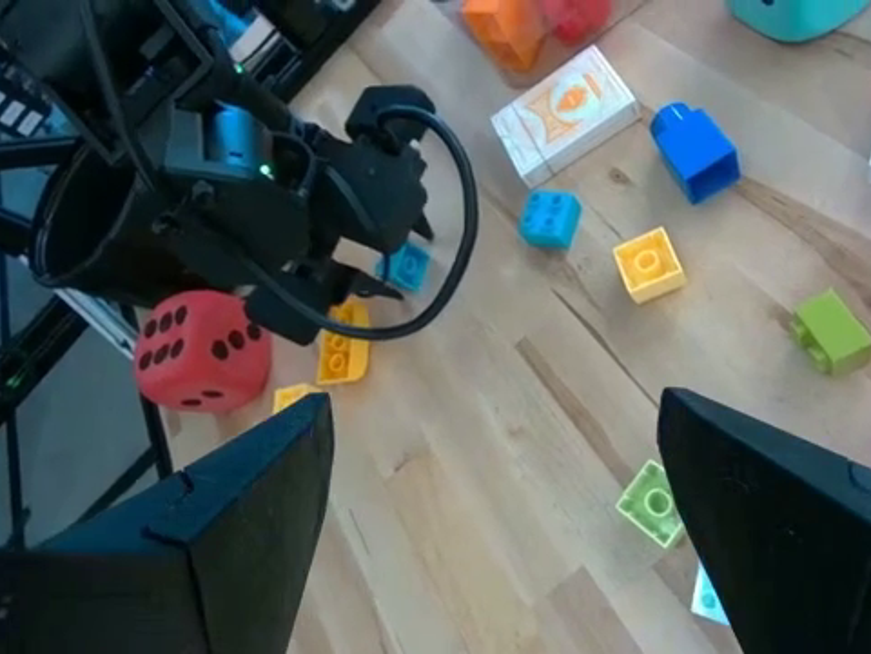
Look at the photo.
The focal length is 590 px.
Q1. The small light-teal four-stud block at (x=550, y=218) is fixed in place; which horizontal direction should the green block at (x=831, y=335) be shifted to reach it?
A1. Left.

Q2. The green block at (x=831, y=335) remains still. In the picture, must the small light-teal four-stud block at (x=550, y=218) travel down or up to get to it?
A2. Down.

